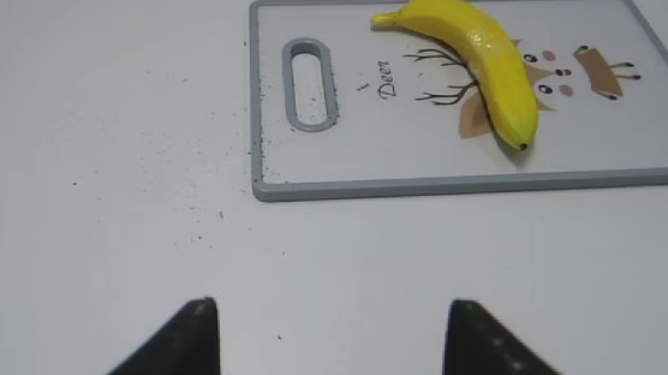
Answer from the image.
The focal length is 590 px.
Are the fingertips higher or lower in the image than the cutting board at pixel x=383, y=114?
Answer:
In the image, the fingertips appear lower than the cutting board at pixel x=383, y=114.
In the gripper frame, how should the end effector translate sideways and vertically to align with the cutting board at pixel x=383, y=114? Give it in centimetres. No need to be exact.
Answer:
Shift 4 cm right and 4 cm down.
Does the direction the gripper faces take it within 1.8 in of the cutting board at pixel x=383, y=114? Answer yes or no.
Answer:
No.
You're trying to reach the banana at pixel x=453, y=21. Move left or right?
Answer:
Confirmed: right.
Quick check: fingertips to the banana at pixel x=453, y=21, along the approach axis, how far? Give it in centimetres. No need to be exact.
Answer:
40 cm more.
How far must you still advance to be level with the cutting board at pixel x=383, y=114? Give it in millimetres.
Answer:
Something like 350 mm.
